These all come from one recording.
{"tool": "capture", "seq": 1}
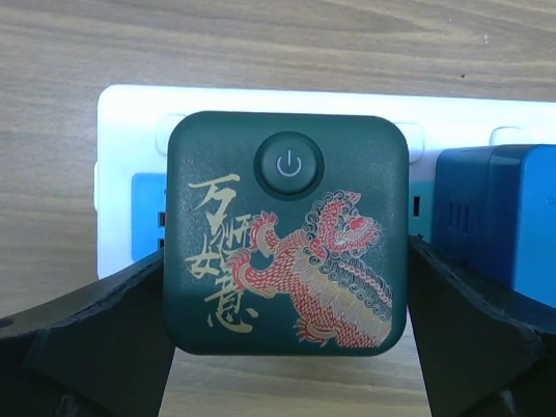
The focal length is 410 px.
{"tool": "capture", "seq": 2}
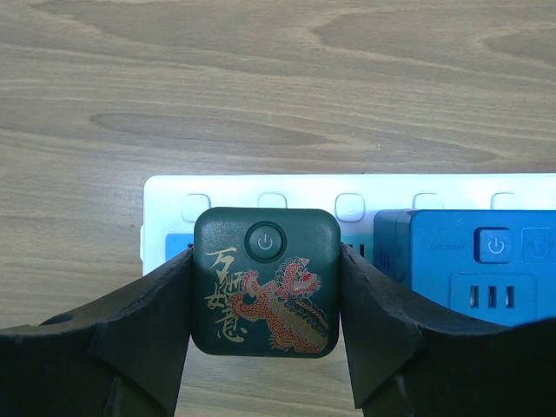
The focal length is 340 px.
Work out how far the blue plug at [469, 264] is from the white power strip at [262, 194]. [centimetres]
10.5 cm
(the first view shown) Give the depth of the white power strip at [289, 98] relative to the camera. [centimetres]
16.9 cm
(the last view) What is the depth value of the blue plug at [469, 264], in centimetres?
12.2 cm
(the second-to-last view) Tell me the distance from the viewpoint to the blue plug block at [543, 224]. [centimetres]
9.7 cm
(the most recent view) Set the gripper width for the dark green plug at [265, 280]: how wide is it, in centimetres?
5.4 cm
